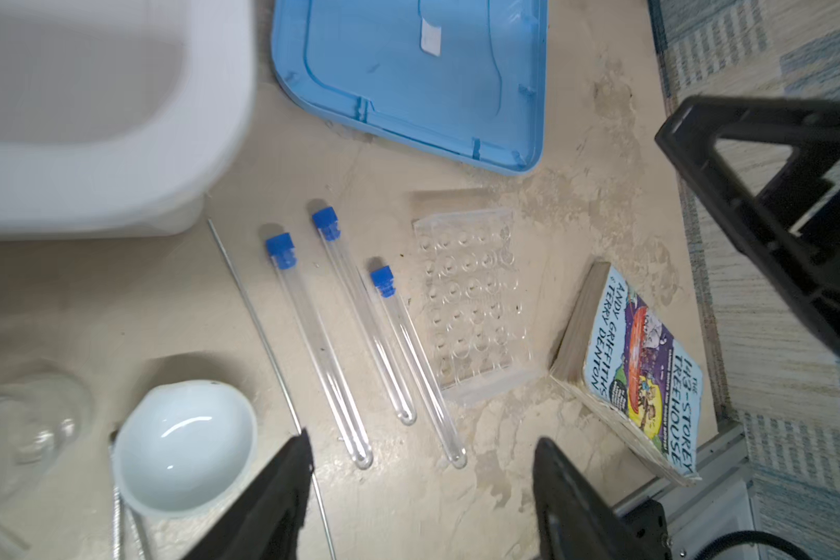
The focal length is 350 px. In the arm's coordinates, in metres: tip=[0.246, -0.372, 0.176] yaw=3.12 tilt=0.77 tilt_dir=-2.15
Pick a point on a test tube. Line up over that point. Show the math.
Test tube: pixel (280, 247)
Where the gripper would land: (307, 377)
Error right in the image ≈ -0.023 m
Error up in the image ≈ 0.081 m
Image right, in the arm's axes = (cos(yaw), sin(yaw)) = (cos(3.12), sin(3.12)) = (-1.000, 0.022)
Image up, in the arm's axes = (-sin(yaw), cos(yaw)) = (-0.022, -1.000)
Move = error right * image right + error up * image up = -0.023 * (-1.000, 0.022) + 0.081 * (-0.022, -1.000) = (0.021, -0.082) m
Target = tip + move = (0.246, -0.372) + (0.021, -0.082) = (0.267, -0.454) m
Length of the move = sqrt(0.021^2 + (-0.082)^2) = 0.085 m
Lined up before the move (within 0.02 m)? 0.085 >= 0.02, so no
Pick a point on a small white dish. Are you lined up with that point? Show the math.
Small white dish: pixel (186, 442)
Where the gripper would land: (307, 377)
Error right in the image ≈ -0.065 m
Error up in the image ≈ -0.027 m
Image right, in the arm's axes = (cos(yaw), sin(yaw)) = (cos(3.12), sin(3.12)) = (-1.000, 0.022)
Image up, in the arm's axes = (-sin(yaw), cos(yaw)) = (-0.022, -1.000)
Move = error right * image right + error up * image up = -0.065 * (-1.000, 0.022) + (-0.027) * (-0.022, -1.000) = (0.066, 0.026) m
Target = tip + move = (0.246, -0.372) + (0.066, 0.026) = (0.312, -0.346) m
Length of the move = sqrt(0.066^2 + 0.026^2) = 0.071 m
Lined up (within 0.02 m)? 0.071 >= 0.02, so no
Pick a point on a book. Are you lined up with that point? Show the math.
Book: pixel (624, 364)
Where the gripper would land: (307, 377)
Error right in the image ≈ 0.295 m
Error up in the image ≈ -0.007 m, ignoring height (the point only appears above the landing spot because of the viewpoint)
Image right, in the arm's axes = (cos(yaw), sin(yaw)) = (cos(3.12), sin(3.12)) = (-1.000, 0.022)
Image up, in the arm's axes = (-sin(yaw), cos(yaw)) = (-0.022, -1.000)
Move = error right * image right + error up * image up = 0.295 * (-1.000, 0.022) + (-0.007) * (-0.022, -1.000) = (-0.295, 0.013) m
Target = tip + move = (0.246, -0.372) + (-0.295, 0.013) = (-0.049, -0.359) m
Length of the move = sqrt((-0.295)^2 + 0.013^2) = 0.295 m
Lined up (within 0.02 m)? 0.295 >= 0.02, so no
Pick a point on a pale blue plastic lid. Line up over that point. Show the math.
Pale blue plastic lid: pixel (460, 101)
Where the gripper would land: (307, 377)
Error right in the image ≈ 0.119 m
Error up in the image ≈ 0.215 m
Image right, in the arm's axes = (cos(yaw), sin(yaw)) = (cos(3.12), sin(3.12)) = (-1.000, 0.022)
Image up, in the arm's axes = (-sin(yaw), cos(yaw)) = (-0.022, -1.000)
Move = error right * image right + error up * image up = 0.119 * (-1.000, 0.022) + 0.215 * (-0.022, -1.000) = (-0.124, -0.212) m
Target = tip + move = (0.246, -0.372) + (-0.124, -0.212) = (0.122, -0.584) m
Length of the move = sqrt((-0.124)^2 + (-0.212)^2) = 0.246 m
Lined up before the move (within 0.02 m)? 0.246 >= 0.02, so no
